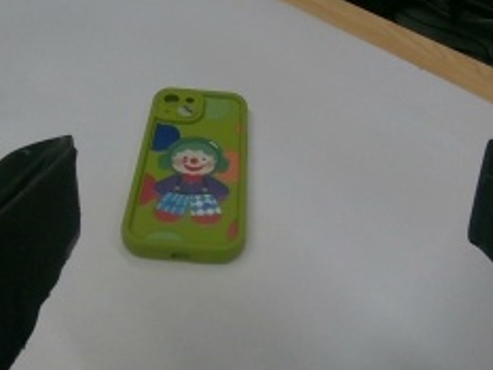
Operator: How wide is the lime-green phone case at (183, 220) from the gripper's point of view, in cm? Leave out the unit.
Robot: 7.2
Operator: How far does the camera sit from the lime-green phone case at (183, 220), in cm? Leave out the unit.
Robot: 28.2
